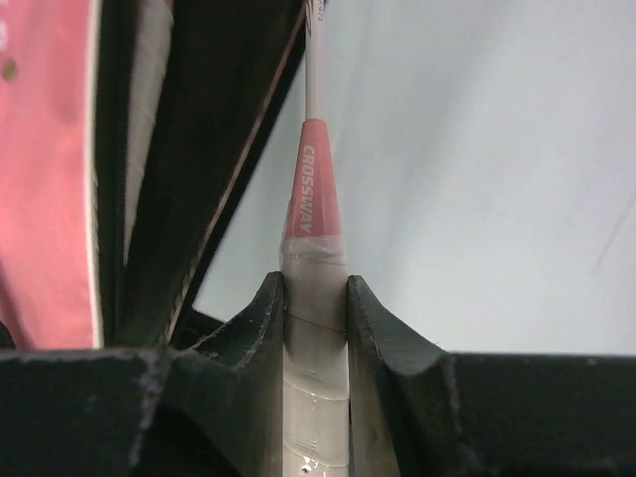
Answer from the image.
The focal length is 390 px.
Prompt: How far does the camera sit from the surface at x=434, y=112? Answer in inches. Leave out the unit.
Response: 7.5

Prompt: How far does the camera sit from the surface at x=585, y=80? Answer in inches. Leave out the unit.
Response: 7.3

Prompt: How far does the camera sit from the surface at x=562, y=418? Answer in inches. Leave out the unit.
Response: 1.2

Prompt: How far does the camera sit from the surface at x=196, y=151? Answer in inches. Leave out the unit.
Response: 7.4

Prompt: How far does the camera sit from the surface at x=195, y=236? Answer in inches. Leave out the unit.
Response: 7.7

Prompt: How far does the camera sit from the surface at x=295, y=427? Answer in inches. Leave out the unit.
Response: 5.1

